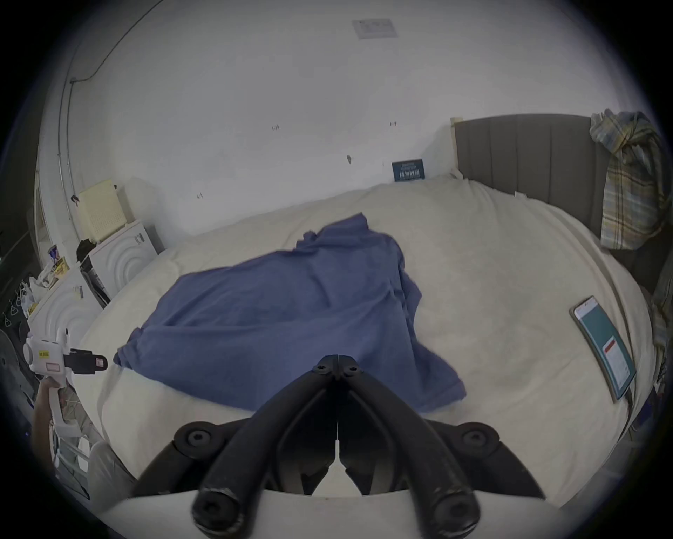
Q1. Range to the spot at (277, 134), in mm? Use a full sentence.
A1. The distance between the lens and the spot at (277, 134) is 876 mm.

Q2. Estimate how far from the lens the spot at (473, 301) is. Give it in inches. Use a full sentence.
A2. In camera coordinates, the spot at (473, 301) has a depth of 8.7 in.

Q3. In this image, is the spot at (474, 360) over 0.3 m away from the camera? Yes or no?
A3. no

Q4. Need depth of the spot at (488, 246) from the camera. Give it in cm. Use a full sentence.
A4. From the viewpoint of this photo, the spot at (488, 246) is 29.8 cm away.

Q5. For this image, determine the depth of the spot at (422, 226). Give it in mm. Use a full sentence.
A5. The camera is separated from the spot at (422, 226) by 427 mm.

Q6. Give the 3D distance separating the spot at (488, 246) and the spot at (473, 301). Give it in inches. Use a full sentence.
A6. Measured point to point, the spot at (488, 246) and the spot at (473, 301) are 6.0 in apart.

